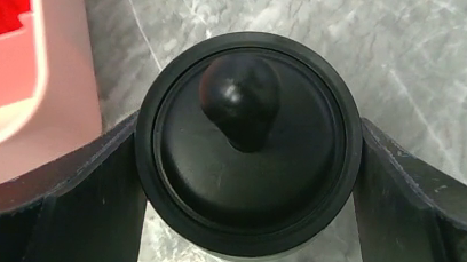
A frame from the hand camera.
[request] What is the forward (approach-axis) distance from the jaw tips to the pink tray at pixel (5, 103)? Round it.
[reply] 3in
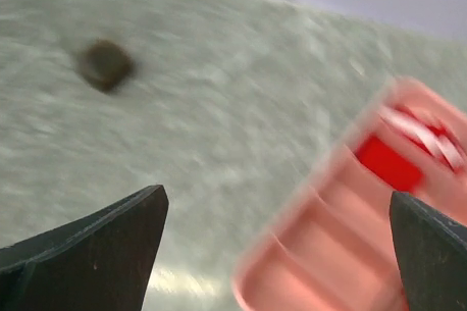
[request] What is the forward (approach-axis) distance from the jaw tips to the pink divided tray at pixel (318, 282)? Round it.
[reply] 3in
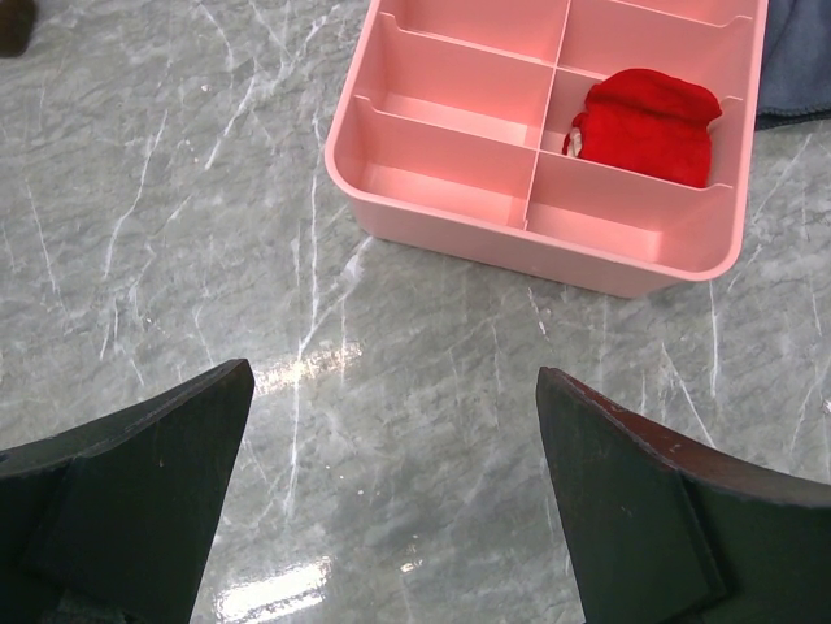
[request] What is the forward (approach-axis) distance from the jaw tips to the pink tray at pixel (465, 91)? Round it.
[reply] 11in
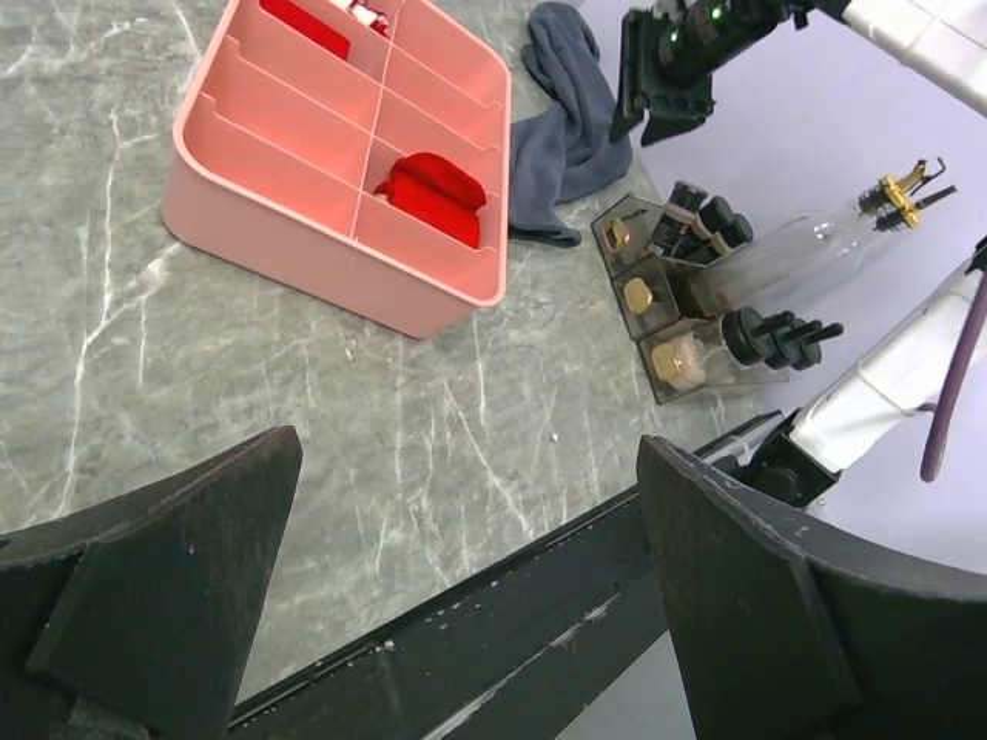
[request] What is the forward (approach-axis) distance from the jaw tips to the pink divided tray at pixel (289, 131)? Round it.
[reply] 14in
